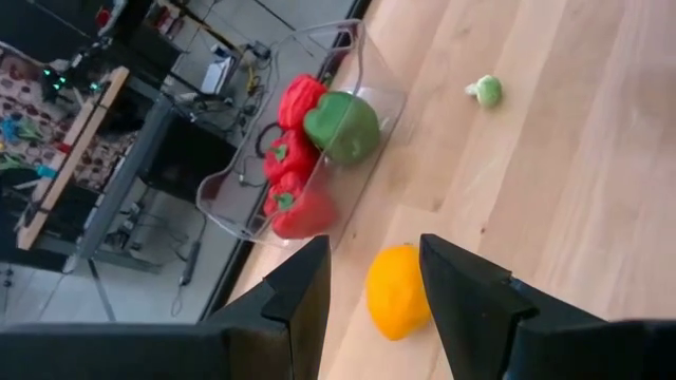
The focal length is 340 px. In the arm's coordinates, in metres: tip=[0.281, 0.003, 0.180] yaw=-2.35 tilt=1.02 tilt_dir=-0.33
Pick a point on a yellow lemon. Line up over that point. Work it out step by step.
Yellow lemon: at (397, 305)
Spot straight below the gripper: (511, 330)
Gap right in the picture ≈ -0.068 m
Gap up in the picture ≈ 0.020 m
Picture right, in the arm's axes = (cos(yaw), sin(yaw)) = (cos(-2.35), sin(-2.35)) = (-0.703, -0.711)
Picture up, in the arm's axes = (-sin(yaw), cos(yaw)) = (0.711, -0.703)
Move = gap right × picture right + gap up × picture up = -0.068 × (-0.703, -0.711) + 0.020 × (0.711, -0.703) = (0.062, 0.034) m
Goal = tip + move = (0.281, 0.003) + (0.062, 0.034) = (0.343, 0.037) m
Length of the move = √(0.062² + 0.034²) = 0.071 m
Lined up before the move (within 0.02 m)? 0.071 ≥ 0.02, so no
